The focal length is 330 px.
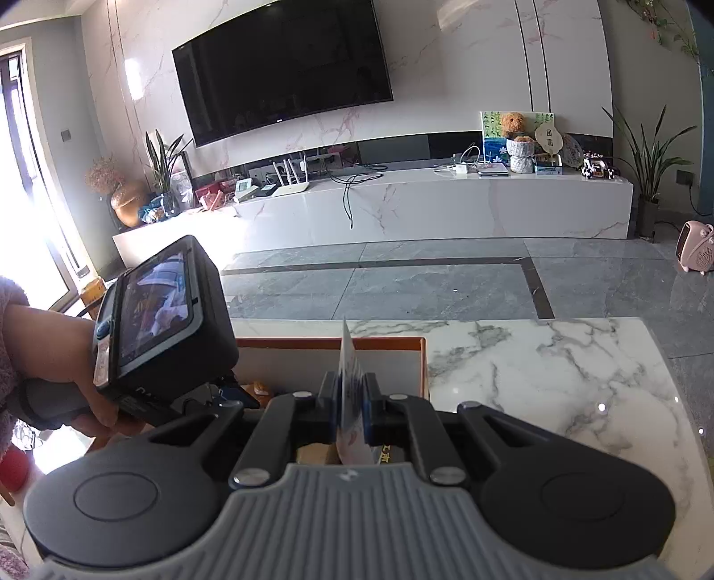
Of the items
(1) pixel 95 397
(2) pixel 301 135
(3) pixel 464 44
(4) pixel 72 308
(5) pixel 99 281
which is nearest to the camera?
(1) pixel 95 397

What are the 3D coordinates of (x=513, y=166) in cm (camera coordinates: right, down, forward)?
(78.9, -65.4, 140.7)

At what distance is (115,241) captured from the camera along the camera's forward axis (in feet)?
7.311

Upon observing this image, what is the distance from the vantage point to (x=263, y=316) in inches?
54.22

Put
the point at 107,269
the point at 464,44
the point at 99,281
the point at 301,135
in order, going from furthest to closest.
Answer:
the point at 107,269
the point at 301,135
the point at 464,44
the point at 99,281

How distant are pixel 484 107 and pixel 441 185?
0.502m

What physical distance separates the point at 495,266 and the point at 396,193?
576 millimetres

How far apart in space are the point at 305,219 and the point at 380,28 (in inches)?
43.54

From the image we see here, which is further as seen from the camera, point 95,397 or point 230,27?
point 230,27

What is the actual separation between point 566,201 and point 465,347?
4.445 ft

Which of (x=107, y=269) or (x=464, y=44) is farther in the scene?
(x=107, y=269)

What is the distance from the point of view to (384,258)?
1.563 meters

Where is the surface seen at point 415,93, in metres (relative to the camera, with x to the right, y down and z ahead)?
(0.315, -1.033, 1.423)

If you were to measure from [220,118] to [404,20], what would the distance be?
1.150 metres

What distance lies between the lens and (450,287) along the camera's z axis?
50.30 inches

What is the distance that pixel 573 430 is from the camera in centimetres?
28.3

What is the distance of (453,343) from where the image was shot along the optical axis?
43.9cm

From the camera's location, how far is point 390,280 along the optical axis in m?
1.395

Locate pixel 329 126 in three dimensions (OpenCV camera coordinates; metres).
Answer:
(-0.125, -0.937, 1.630)

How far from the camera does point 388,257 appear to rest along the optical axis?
1.566m

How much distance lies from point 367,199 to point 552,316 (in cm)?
100.7

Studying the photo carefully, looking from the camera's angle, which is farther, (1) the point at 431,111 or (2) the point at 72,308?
(2) the point at 72,308

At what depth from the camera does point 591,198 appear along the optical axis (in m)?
1.257
